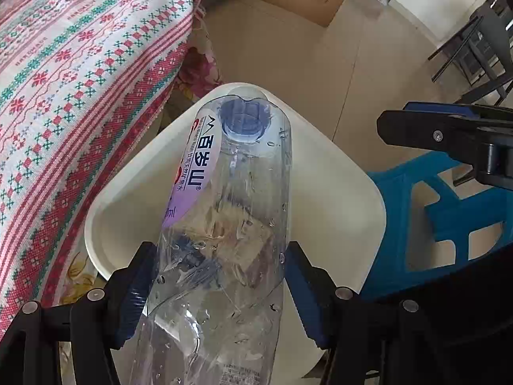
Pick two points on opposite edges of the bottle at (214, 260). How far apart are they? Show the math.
True size: about 5.2 cm
Edges: (158, 252), (284, 271)
Size in the image = sqrt((284 - 158)^2 + (271 - 252)^2) = 127 px
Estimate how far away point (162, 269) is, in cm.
9.1
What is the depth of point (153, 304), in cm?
8.4
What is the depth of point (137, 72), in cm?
16.8
